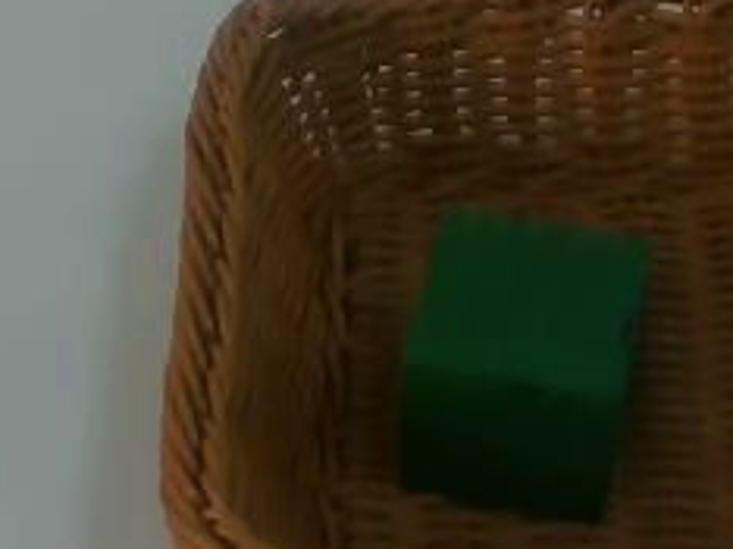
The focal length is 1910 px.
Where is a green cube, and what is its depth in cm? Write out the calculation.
Location: (524, 356)
Endpoints: (495, 509), (543, 221)
Span in the image = √((543 − 495)² + (509 − 221)²) = 292 px
Actual span ≈ 6.8 cm
Depth = focal length × actual span ÷ span in the image = 1910 × 6.8 ÷ 292 = 44.5 cm
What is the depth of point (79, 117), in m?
0.569
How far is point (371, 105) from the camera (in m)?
0.512
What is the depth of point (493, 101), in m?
0.509
